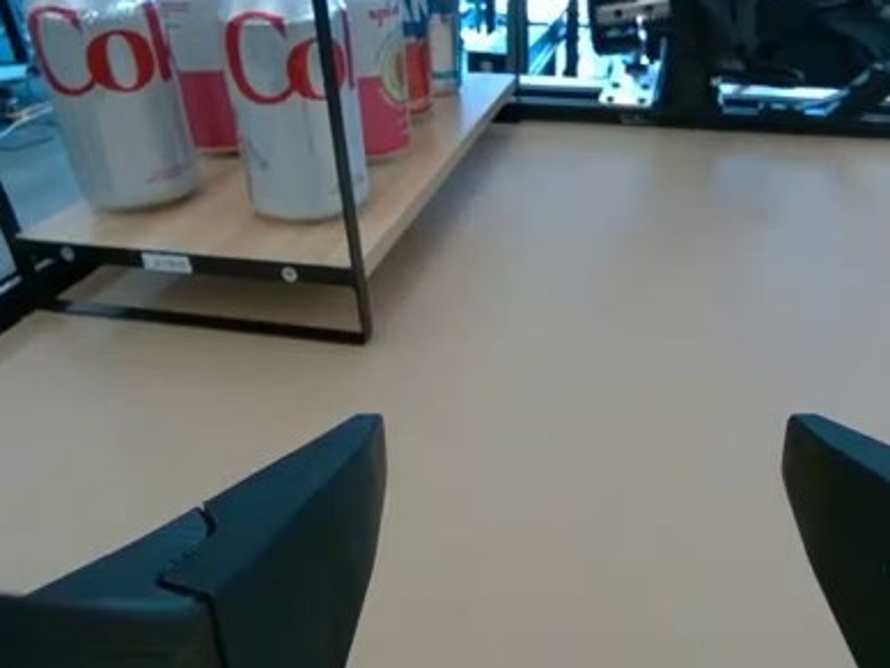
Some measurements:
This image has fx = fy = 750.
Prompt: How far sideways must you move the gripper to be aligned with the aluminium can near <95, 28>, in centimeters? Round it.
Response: left by 22 centimetres

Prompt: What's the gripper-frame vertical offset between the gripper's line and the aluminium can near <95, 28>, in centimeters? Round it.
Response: up by 7 centimetres

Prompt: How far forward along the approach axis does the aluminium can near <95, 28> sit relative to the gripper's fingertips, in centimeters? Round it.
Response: 30 centimetres

